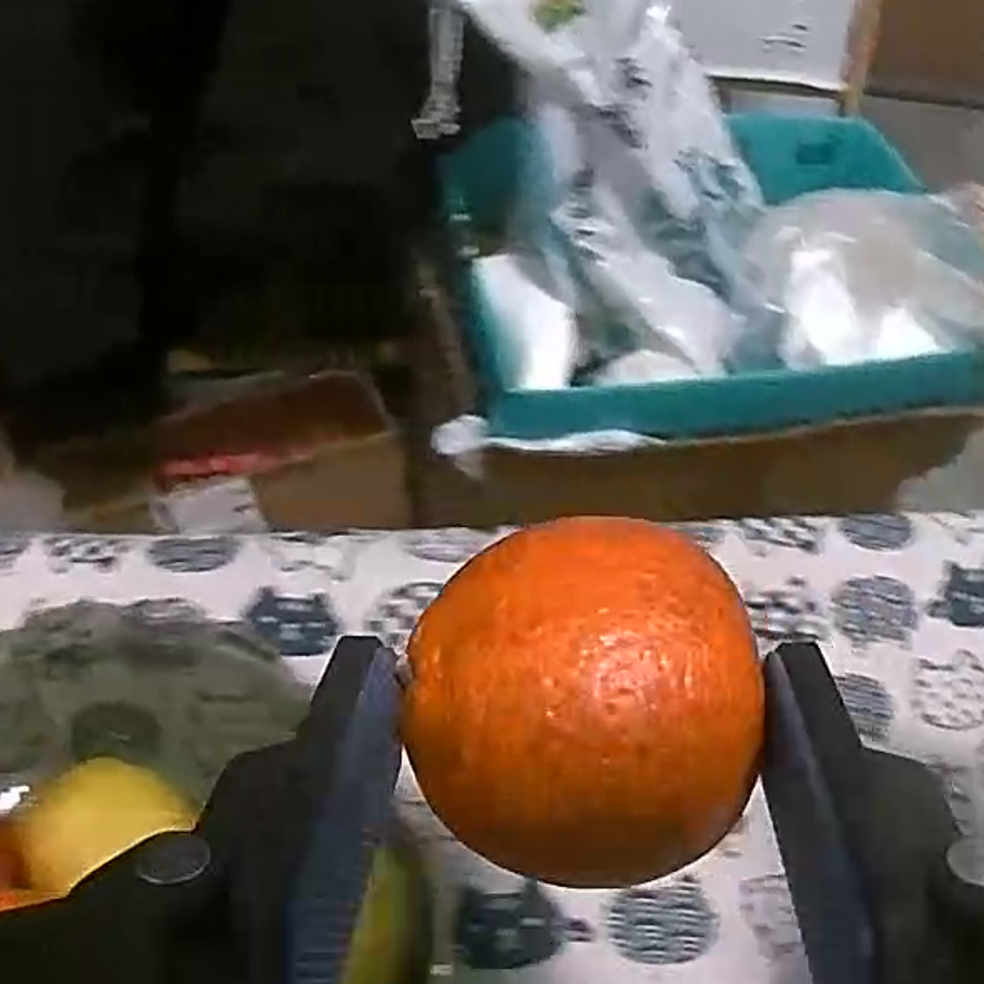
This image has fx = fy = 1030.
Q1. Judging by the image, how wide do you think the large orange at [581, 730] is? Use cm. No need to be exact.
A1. 4 cm

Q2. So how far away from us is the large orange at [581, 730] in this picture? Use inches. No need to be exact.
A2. 4 in

